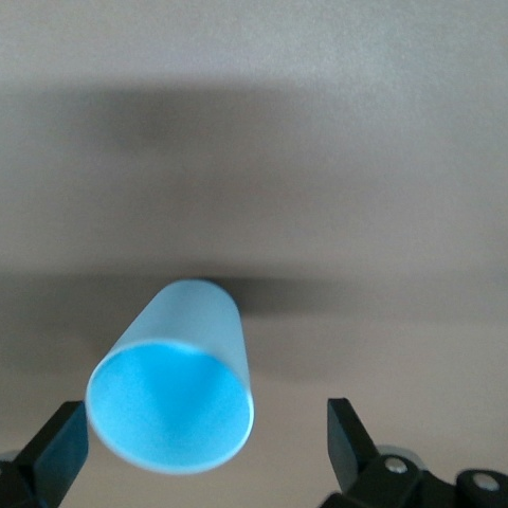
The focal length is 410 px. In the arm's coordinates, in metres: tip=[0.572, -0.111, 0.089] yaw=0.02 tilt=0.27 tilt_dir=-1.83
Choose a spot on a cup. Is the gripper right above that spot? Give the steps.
Cup: at (192, 329)
Going straight down, the gripper lands at: (223, 317)
Offset right in the image ≈ -0.011 m
Offset up in the image ≈ 0.016 m, after correcting for the viewing angle (in raw pixels, the point is below the landing spot)
Image right, in the arm's axes = (cos(yaw), sin(yaw)) = (cos(0.02), sin(0.02)) = (1.000, 0.020)
Image up, in the arm's axes = (-sin(yaw), cos(yaw)) = (-0.020, 1.000)
Move = offset right × image right + offset up × image up = -0.011 × (1.000, 0.020) + 0.016 × (-0.020, 1.000) = (-0.011, 0.016) m
Goal = tip + move = (0.572, -0.111) + (-0.011, 0.016) = (0.561, -0.095) m
Distance to move = √((-0.011)² + 0.016²) = 0.019 m
Lined up (within 0.02 m)? 0.019 < 0.02, so yes
